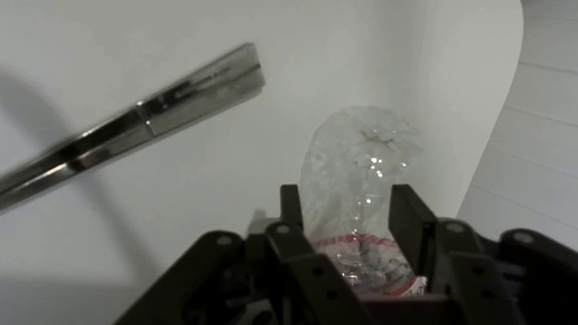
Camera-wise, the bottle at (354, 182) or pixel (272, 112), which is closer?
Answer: pixel (272, 112)
